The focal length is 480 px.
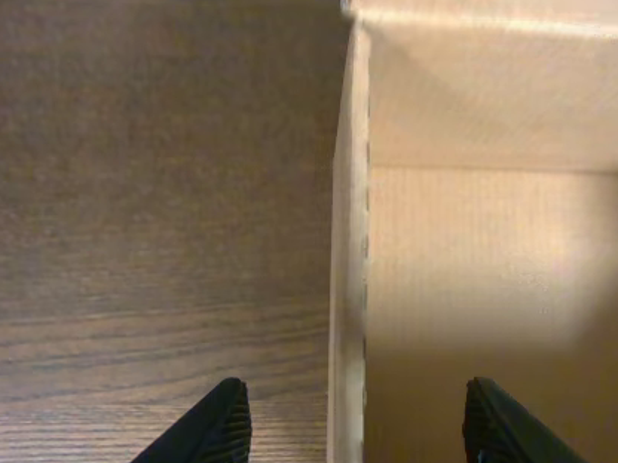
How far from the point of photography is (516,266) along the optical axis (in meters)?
0.196

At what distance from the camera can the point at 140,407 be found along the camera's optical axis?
0.636ft

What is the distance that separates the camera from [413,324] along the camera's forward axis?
0.194m

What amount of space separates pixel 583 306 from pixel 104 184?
0.678 ft

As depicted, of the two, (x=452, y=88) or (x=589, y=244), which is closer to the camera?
(x=452, y=88)

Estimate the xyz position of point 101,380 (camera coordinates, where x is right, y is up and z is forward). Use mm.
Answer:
(-79, -58, 196)

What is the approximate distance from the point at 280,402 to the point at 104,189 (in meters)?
0.113

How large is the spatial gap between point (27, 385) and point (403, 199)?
6.47 inches

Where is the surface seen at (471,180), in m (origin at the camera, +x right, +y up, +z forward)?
(0.071, 0.022, 0.203)

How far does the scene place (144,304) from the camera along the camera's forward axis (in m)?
0.200

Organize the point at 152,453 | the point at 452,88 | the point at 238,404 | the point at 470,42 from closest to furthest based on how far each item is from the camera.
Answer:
the point at 152,453, the point at 238,404, the point at 470,42, the point at 452,88

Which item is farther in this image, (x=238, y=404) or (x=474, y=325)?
(x=474, y=325)

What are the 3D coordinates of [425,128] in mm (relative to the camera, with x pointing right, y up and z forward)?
(40, 36, 162)

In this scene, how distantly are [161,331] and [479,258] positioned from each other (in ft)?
0.435

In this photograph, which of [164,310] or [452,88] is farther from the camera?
[164,310]

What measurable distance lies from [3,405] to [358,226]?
0.567ft

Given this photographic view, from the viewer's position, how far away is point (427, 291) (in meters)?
0.196

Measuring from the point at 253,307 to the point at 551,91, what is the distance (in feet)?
0.439

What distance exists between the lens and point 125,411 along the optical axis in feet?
0.636

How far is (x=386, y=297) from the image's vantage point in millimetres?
196

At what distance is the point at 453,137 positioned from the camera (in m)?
0.169

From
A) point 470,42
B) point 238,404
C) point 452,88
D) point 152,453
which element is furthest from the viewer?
point 452,88

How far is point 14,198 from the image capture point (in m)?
0.209
